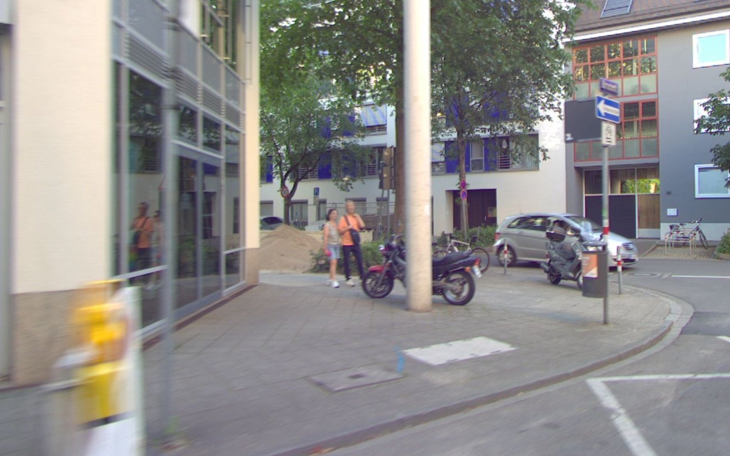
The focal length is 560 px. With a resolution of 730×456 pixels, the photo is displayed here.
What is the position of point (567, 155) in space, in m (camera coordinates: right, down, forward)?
(10.37, -3.57, 27.74)

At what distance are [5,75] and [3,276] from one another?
173 centimetres

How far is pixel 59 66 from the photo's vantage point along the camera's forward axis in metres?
5.36

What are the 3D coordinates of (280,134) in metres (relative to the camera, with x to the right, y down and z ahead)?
(-4.20, -4.56, 28.76)

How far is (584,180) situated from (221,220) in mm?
23911

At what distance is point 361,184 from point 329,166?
2870 mm

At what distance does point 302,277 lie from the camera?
13.0 m

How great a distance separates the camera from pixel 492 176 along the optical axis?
99.0ft

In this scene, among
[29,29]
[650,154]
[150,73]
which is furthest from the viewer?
[650,154]

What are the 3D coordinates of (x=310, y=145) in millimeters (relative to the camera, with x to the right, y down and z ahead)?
(-3123, -4657, 33101)

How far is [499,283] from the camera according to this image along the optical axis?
39.9 ft

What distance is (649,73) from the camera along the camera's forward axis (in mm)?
25414

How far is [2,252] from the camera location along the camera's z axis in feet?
17.6

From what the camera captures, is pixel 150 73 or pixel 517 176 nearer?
pixel 150 73

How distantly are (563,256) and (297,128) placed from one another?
21.1 metres

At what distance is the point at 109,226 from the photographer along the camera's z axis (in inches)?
223

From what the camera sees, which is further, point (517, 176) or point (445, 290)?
point (517, 176)

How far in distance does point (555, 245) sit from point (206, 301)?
767cm

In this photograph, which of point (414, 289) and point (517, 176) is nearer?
point (414, 289)

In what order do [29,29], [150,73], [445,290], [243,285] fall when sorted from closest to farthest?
[29,29] → [150,73] → [445,290] → [243,285]

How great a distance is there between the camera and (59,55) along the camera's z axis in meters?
5.36

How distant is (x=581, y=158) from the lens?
89.9 ft

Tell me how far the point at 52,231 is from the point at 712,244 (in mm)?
24071
